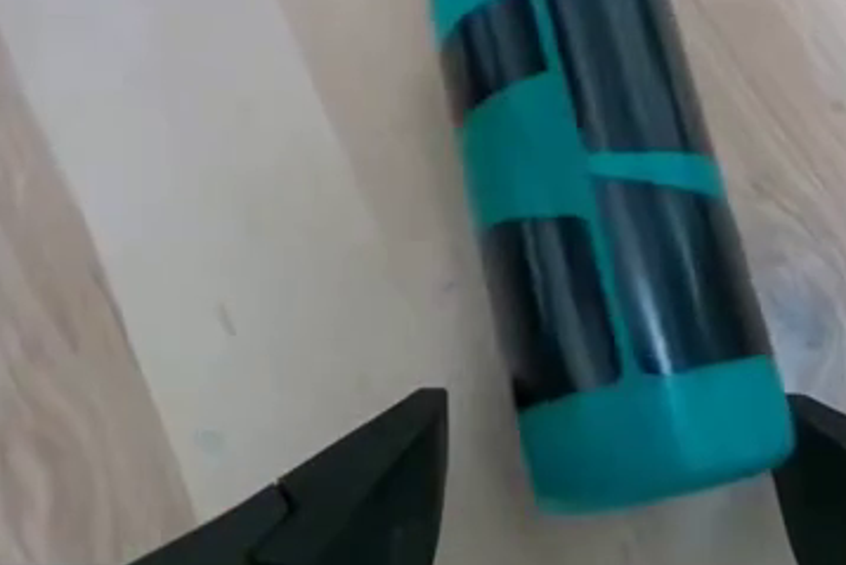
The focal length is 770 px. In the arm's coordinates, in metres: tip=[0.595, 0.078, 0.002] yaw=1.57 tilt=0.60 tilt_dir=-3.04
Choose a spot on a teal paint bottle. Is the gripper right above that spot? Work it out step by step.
Teal paint bottle: pixel (596, 218)
Going straight down, the gripper lands at: (611, 425)
Offset right in the image ≈ -0.001 m
Offset up in the image ≈ 0.021 m
Image right, in the arm's axes = (cos(yaw), sin(yaw)) = (cos(1.57), sin(1.57)) = (0.001, 1.000)
Image up, in the arm's axes = (-sin(yaw), cos(yaw)) = (-1.000, 0.001)
Move = offset right × image right + offset up × image up = -0.001 × (0.001, 1.000) + 0.021 × (-1.000, 0.001) = (-0.021, -0.001) m
New position = tip + move = (0.595, 0.078) + (-0.021, -0.001) = (0.574, 0.077) m
Distance to move = √((-0.021)² + (-0.001)²) = 0.021 m
Lined up (within 0.02 m)? 0.021 ≥ 0.02, so no
